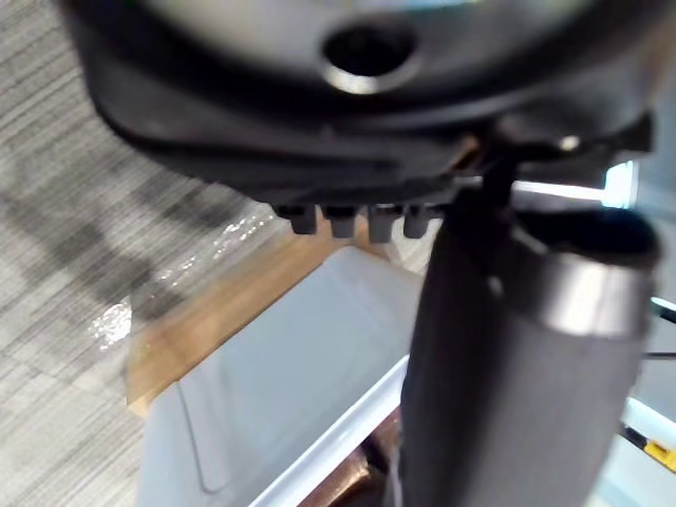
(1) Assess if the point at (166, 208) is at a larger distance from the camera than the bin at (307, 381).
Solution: yes
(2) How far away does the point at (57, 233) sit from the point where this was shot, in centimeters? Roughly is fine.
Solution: roughly 55 cm
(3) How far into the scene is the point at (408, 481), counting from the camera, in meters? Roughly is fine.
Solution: roughly 0.08 m
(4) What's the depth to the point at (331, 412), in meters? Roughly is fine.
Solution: roughly 0.33 m
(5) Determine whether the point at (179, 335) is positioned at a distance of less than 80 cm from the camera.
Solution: yes
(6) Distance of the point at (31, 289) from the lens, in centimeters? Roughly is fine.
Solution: roughly 56 cm
